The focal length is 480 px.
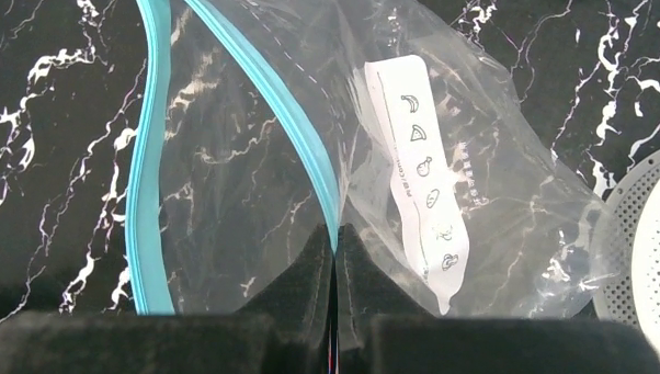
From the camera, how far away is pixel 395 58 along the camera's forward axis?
37.3 centimetres

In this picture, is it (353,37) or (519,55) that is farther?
(353,37)

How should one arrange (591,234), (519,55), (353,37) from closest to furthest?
(591,234)
(519,55)
(353,37)

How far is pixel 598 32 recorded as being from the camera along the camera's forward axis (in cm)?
34.4

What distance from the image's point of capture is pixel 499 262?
339mm

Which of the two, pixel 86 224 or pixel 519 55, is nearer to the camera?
pixel 519 55

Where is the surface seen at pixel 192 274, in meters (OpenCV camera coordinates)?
(-0.110, 0.070, 0.384)

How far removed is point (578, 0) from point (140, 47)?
35.3cm

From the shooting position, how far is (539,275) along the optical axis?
330 millimetres

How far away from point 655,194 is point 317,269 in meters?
0.247

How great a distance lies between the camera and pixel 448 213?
35.1 cm

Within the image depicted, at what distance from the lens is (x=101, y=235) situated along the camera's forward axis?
387 mm

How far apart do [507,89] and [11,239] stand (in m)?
0.418

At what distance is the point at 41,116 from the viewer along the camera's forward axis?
409 mm

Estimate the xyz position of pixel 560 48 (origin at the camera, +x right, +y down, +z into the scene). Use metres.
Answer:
(0.173, -0.104, 0.347)

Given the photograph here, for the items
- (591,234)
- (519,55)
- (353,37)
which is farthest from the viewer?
(353,37)

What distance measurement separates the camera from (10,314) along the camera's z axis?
1.287 feet

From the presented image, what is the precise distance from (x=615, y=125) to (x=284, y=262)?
26.4 cm

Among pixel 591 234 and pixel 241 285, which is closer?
pixel 591 234

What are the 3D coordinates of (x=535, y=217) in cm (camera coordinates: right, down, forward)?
(14.7, 2.2, 33.6)

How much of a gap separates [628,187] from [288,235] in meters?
0.247

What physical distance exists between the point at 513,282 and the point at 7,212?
41.0 centimetres

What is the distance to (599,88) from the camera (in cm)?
34.0
